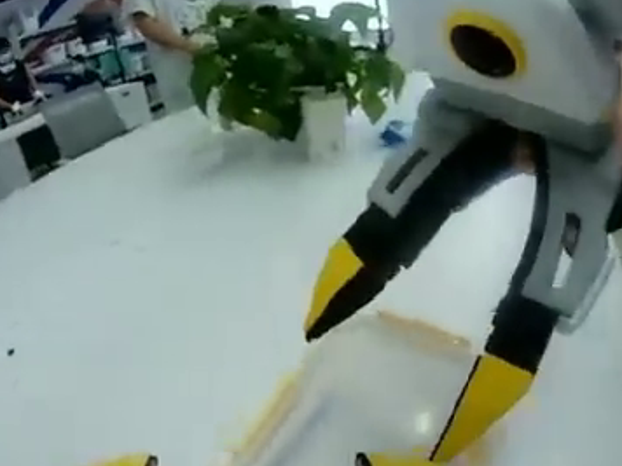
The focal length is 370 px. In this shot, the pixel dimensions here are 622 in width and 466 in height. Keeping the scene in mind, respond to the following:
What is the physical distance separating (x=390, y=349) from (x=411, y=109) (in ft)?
2.71

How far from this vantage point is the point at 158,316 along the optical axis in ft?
1.07

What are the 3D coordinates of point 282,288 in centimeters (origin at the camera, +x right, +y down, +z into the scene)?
(-2.8, 5.4, 35.8)

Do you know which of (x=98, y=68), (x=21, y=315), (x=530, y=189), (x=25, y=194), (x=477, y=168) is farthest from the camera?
(x=98, y=68)

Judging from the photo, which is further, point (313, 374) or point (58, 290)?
point (58, 290)

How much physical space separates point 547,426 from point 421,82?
55.05 inches

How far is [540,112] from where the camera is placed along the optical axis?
0.349 ft

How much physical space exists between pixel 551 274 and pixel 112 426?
29.1cm

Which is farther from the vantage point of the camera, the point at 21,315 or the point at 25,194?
the point at 25,194

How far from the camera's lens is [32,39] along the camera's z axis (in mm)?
3362

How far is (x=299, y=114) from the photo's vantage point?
1.954 ft

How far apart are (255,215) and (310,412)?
298 mm

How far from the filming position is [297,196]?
20.80 inches

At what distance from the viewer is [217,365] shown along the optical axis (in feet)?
0.91

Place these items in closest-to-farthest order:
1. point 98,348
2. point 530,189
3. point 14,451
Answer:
point 14,451 → point 98,348 → point 530,189

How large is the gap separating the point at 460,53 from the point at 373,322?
0.25 m

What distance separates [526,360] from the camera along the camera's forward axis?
0.352 ft

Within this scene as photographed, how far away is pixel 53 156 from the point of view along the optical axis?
7.005 ft

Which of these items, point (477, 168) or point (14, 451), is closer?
point (477, 168)

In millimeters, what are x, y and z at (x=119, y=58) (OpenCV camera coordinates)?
(-2003, -2027, 3386)

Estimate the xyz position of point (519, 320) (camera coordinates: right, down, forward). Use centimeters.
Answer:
(7.3, 2.7, 11.1)

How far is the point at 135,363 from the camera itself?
0.28 meters

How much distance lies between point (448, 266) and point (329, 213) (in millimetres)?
171
